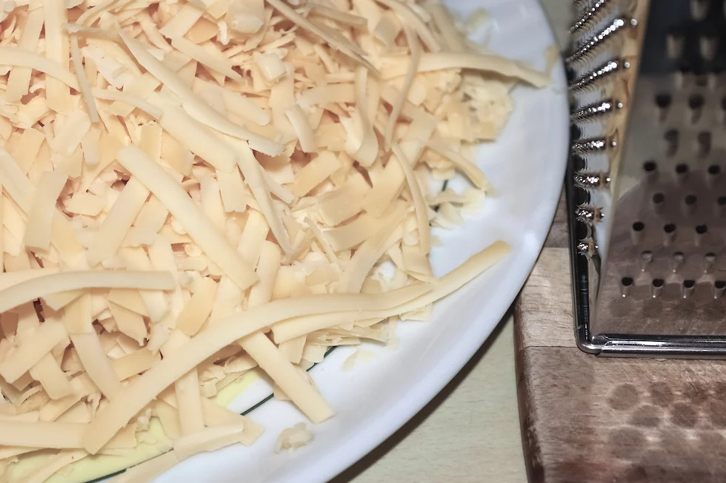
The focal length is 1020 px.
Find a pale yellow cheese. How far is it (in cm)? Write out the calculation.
Position in the image: (187, 215)
Opposite edges: (124, 149), (250, 283)
Span in pixels = √((250 − 124)² + (283 − 149)²) = 184 px
Real span ≈ 4.2 cm
Distance = focal length × real span ÷ span in pixels = 1020 × 4.2 ÷ 184 = 23.3 cm
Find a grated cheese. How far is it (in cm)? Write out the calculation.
Position in the image: (43, 210)
Opposite edges: (32, 247), (54, 171)
Span in pixels = √((54 − 32)² + (247 − 171)²) = 79 px
Real span ≈ 1.8 cm
Distance = focal length × real span ÷ span in pixels = 1020 × 1.8 ÷ 79 = 23.2 cm
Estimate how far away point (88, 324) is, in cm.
22.5
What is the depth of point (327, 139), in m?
0.25
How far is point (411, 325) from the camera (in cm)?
24.3
